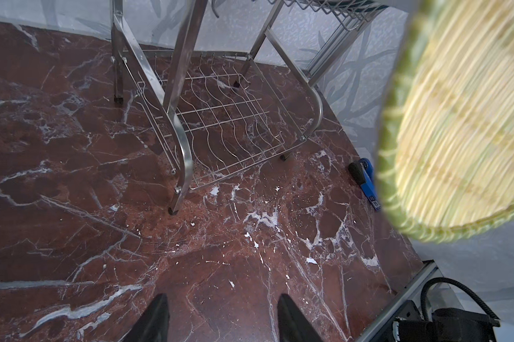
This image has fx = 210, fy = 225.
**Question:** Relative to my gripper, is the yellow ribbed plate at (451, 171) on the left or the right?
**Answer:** right

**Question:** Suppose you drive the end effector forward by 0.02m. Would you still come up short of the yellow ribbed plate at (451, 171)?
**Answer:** yep

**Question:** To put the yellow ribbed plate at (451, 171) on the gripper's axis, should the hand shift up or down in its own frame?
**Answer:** up

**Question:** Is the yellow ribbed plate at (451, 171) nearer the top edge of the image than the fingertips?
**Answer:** yep

